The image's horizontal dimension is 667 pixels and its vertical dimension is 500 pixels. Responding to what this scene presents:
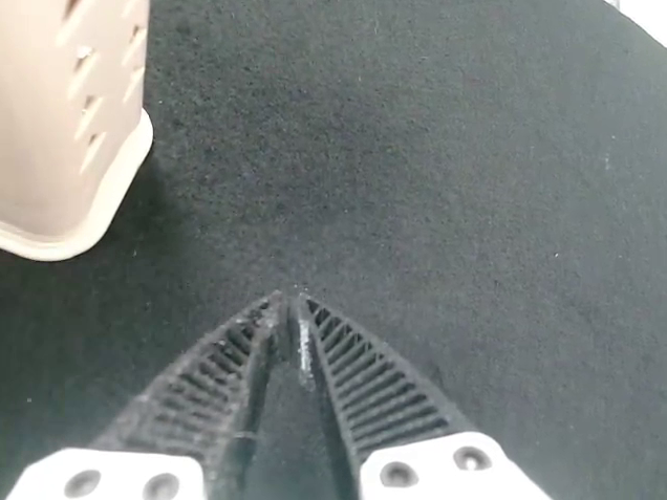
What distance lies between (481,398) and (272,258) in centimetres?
12.1

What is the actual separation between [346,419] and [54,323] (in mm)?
140

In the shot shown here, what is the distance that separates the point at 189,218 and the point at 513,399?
17.8 centimetres

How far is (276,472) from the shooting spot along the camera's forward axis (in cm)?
18.7

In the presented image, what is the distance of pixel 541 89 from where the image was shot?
1.080ft

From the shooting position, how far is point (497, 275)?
25.7cm

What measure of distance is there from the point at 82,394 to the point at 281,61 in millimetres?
190

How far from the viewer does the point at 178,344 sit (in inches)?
7.60

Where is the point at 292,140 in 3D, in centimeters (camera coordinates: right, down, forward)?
(-2.1, -5.7, 24.7)

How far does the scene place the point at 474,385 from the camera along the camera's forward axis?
0.23m

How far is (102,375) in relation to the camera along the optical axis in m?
0.18

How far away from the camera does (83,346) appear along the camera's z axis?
0.18 meters

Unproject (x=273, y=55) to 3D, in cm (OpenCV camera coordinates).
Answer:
(-3.3, -10.8, 26.3)

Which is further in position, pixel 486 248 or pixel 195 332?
pixel 486 248

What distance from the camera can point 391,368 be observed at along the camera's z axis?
106mm

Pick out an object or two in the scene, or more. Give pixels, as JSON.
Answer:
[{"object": "basket", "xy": [72, 124]}]

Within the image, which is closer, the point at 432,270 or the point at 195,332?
the point at 195,332
